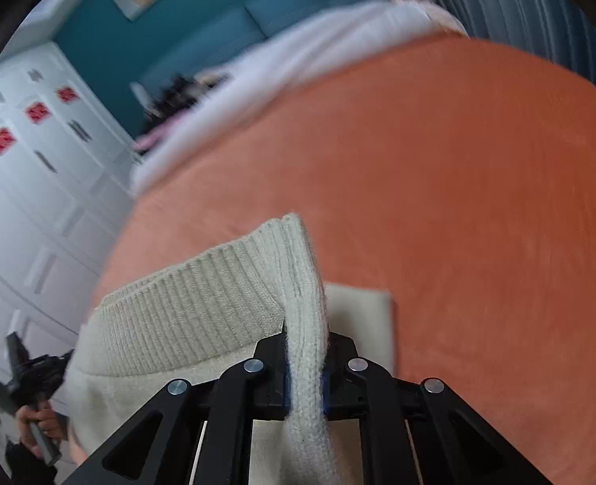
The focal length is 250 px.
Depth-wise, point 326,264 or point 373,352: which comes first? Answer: Weighing point 326,264 against point 373,352 for camera distance, the nearer is point 373,352.
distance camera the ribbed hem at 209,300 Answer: From where the picture was taken, the ribbed hem at 209,300 is about 15.1 cm away.
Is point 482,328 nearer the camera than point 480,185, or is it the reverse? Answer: When point 482,328 and point 480,185 are compared by distance to the camera, the closer is point 482,328.
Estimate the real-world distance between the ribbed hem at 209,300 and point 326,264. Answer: Point 326,264 lies at a distance from the ribbed hem at 209,300 of about 11.2 cm.
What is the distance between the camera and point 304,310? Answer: In this image, the depth of point 304,310 is roughly 10.5 cm.
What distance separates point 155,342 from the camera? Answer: The range from the camera to point 155,342 is 15.4 cm.
